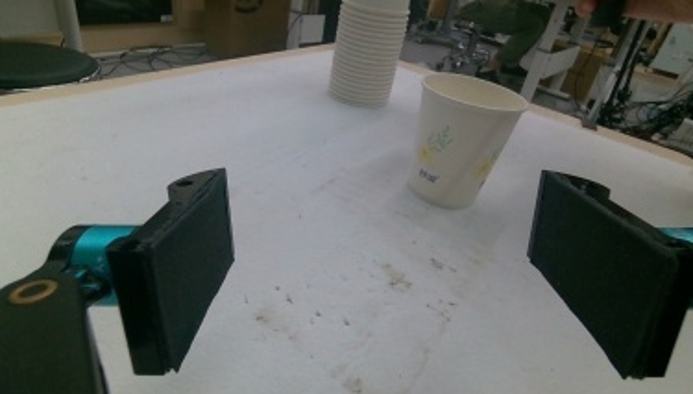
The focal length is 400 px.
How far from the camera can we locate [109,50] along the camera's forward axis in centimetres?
230.3

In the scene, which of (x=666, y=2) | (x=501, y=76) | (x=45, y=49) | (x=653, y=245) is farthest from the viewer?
(x=501, y=76)

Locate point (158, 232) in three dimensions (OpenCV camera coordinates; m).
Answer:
(-0.033, 0.006, 0.070)

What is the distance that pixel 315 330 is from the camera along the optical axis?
0.614 ft

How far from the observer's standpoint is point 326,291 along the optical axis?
20.9 cm

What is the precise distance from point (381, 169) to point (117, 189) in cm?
19.0

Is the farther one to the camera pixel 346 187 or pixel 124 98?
pixel 124 98

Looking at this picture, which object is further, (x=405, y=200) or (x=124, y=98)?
(x=124, y=98)

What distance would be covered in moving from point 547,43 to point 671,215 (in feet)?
7.986

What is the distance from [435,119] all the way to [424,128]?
0.046 ft

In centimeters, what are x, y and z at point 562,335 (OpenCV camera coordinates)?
(11.2, 7.2, 20.9)

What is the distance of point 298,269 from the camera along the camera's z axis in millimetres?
218

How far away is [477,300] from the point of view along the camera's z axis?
0.220 meters

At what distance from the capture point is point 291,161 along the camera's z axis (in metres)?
0.314

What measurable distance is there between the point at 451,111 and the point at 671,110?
8.719ft

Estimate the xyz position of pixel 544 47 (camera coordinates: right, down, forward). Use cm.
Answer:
(120.4, -91.2, 241.3)

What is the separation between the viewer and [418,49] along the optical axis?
3429mm

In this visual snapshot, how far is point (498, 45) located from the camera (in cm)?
334.1

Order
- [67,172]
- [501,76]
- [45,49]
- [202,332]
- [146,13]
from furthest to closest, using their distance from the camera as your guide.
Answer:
[501,76]
[146,13]
[45,49]
[67,172]
[202,332]

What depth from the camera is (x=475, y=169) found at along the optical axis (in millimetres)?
274

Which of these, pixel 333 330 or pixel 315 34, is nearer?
pixel 333 330

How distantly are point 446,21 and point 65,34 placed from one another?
291.4 centimetres

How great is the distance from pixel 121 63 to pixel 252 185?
235.4 cm
